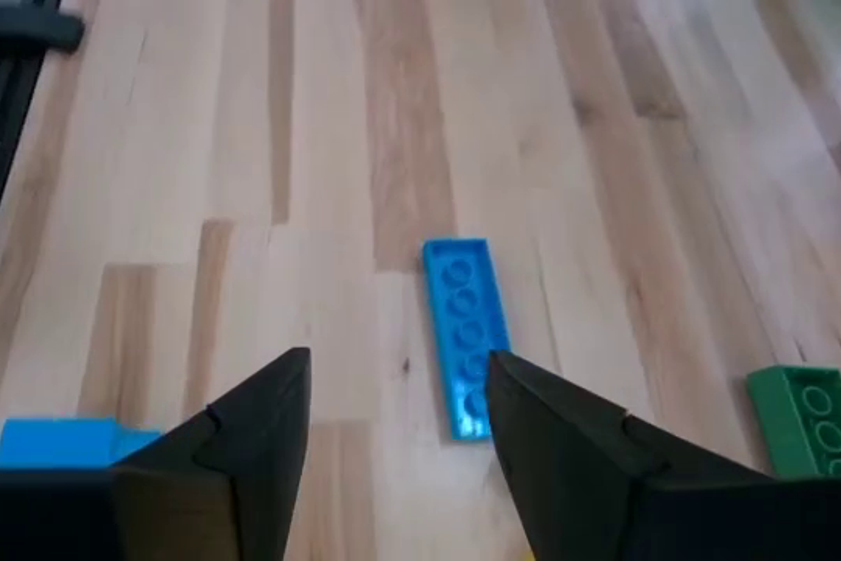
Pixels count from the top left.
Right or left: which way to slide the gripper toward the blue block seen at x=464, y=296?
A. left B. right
B. right

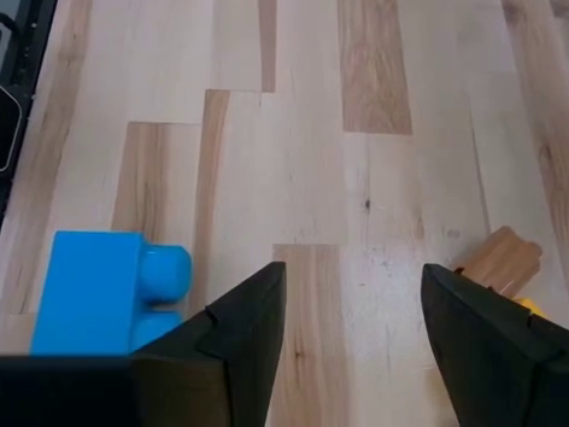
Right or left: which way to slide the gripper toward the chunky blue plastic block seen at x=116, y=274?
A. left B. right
A. left

